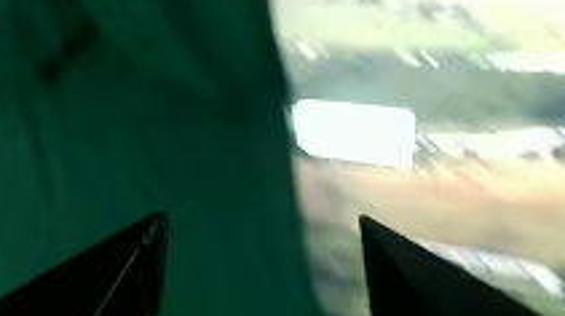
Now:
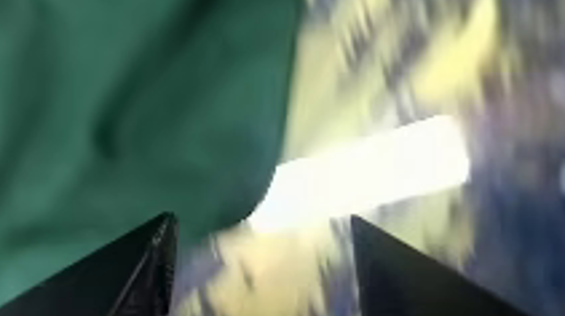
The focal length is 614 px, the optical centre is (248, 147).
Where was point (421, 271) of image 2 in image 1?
on the gripper
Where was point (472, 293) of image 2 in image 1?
on the gripper
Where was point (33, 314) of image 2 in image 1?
on the gripper
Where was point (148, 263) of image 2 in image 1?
on the gripper
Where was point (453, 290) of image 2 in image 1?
on the gripper
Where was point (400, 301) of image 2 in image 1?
on the gripper
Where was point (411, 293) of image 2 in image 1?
on the gripper
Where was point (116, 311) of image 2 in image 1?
on the gripper
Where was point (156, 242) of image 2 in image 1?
on the gripper
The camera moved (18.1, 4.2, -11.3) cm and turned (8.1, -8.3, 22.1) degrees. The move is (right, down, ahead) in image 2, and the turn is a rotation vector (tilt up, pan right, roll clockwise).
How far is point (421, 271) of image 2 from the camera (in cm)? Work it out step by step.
In image 1: it moves with the camera, so can't triangulate
Estimated depth ~ 12.7 cm
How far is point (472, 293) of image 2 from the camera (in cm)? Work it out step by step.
In image 1: it moves with the camera, so can't triangulate
Estimated depth ~ 11.8 cm
